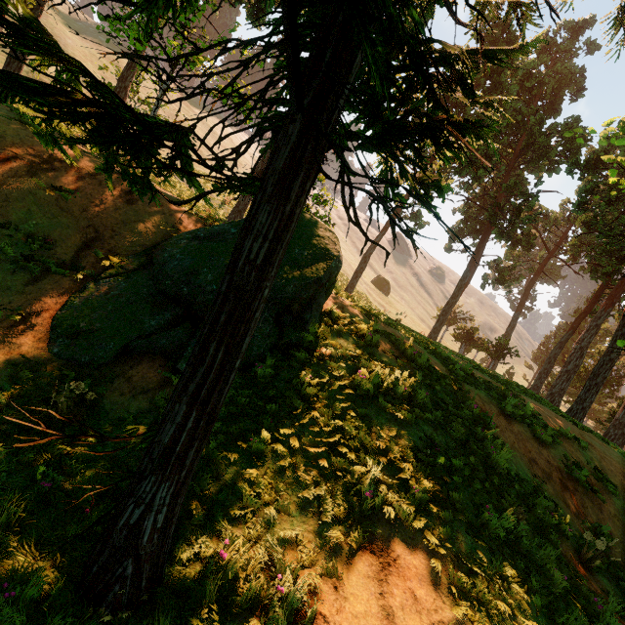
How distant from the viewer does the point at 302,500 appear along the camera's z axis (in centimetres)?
443

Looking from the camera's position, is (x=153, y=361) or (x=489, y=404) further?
(x=489, y=404)

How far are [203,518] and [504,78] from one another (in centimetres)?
3059

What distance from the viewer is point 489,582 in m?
4.02

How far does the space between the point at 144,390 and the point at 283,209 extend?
4484mm

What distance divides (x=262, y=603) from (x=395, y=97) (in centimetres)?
644

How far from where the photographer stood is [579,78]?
2634 cm

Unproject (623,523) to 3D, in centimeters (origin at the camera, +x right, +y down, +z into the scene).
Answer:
(935, 635, 939)

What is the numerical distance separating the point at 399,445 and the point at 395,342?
424cm

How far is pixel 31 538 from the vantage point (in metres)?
2.96

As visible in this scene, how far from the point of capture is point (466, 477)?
568 centimetres

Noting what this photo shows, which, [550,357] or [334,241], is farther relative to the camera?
[550,357]

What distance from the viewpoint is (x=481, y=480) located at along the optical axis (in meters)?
5.89

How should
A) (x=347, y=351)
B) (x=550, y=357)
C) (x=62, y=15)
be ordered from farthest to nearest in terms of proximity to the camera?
(x=62, y=15)
(x=550, y=357)
(x=347, y=351)

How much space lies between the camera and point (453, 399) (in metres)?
8.26

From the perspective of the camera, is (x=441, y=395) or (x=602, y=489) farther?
(x=602, y=489)

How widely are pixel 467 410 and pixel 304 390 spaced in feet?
15.1

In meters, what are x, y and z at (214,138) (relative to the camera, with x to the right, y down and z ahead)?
(-16.41, -29.15, 52.25)

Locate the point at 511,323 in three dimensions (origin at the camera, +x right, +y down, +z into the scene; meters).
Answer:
(24.42, 1.38, 38.41)

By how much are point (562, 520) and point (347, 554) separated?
6.96 metres

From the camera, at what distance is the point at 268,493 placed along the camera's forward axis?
14.2 feet

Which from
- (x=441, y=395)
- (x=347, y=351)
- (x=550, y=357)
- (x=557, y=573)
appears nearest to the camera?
(x=557, y=573)

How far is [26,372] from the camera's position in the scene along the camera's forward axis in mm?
4777
